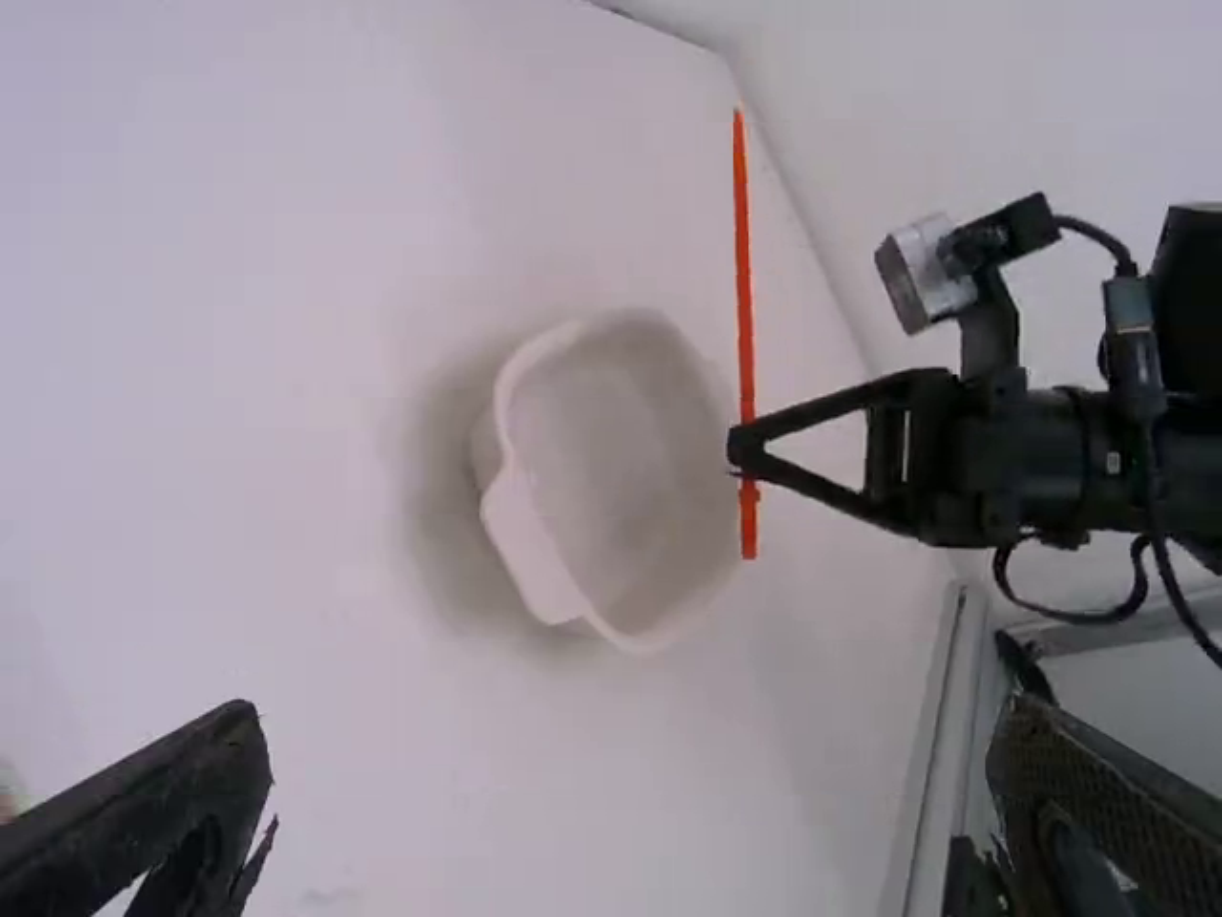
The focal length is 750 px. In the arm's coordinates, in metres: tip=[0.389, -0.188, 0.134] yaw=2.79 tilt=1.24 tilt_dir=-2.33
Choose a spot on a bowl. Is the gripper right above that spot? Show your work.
Bowl: at (613, 478)
Spot straight below the gripper: (134, 846)
Error right in the image: about 0.174 m
Error up in the image: about 0.193 m
Image right, in the arm's axes = (cos(yaw), sin(yaw)) = (cos(2.79), sin(2.79)) = (-0.939, 0.344)
Image up, in the arm's axes = (-sin(yaw), cos(yaw)) = (-0.344, -0.939)
Move = error right * image right + error up * image up = 0.174 * (-0.939, 0.344) + 0.193 * (-0.344, -0.939) = (-0.230, -0.121) m
Target = tip + move = (0.389, -0.188) + (-0.230, -0.121) = (0.159, -0.309) m
Distance to move = sqrt((-0.230)^2 + (-0.121)^2) = 0.260 m
Lined up (within 0.02 m)? 0.260 >= 0.02, so no
